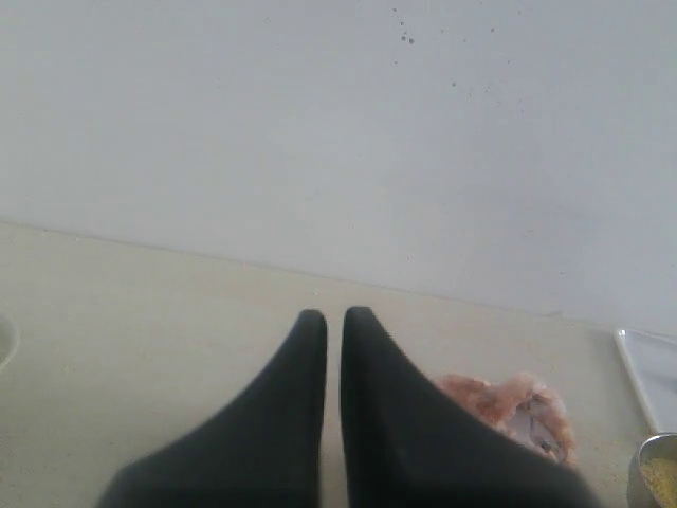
**What's the camera depth reading for the tray at pixel (645, 370), in mm? Format: JSON**
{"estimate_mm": 643}

**Estimate the true distance between pixel (153, 132) and the tray at pixel (645, 370). (Unit: mm) Format: JSON**
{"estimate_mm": 662}

**How far away from the viewer does pixel (310, 195) sit, in mm? Format: JSON**
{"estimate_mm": 666}

